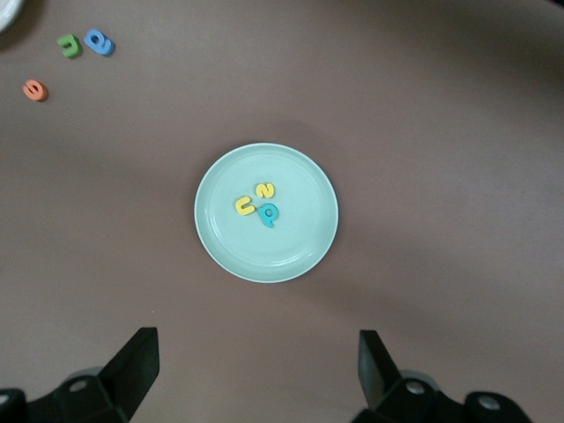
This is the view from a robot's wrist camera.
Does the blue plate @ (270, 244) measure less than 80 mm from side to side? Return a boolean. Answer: False
